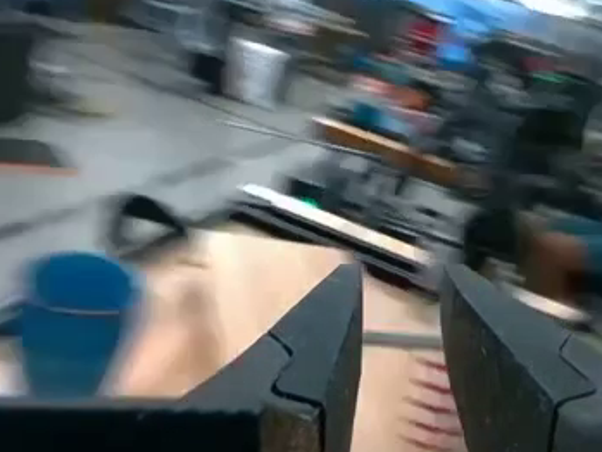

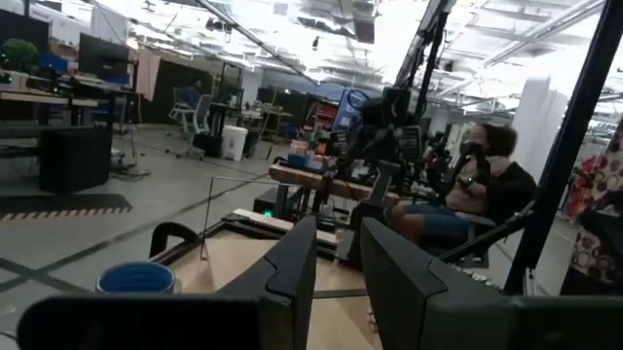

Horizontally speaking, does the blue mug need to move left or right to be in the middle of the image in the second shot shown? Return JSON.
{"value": "right"}

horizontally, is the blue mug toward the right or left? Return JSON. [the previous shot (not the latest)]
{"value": "left"}

